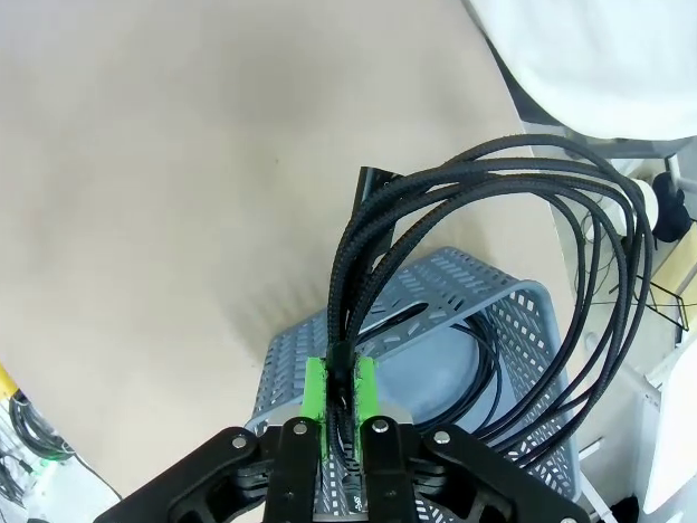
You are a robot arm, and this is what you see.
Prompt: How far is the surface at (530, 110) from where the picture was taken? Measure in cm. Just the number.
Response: 33.9

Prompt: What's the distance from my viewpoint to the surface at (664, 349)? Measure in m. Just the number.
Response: 1.562

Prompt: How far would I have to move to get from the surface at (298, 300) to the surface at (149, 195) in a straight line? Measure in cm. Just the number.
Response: 15.8

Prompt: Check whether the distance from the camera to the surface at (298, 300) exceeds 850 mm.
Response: No

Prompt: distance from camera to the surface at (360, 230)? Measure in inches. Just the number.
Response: 5.0

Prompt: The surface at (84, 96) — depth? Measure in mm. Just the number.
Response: 270

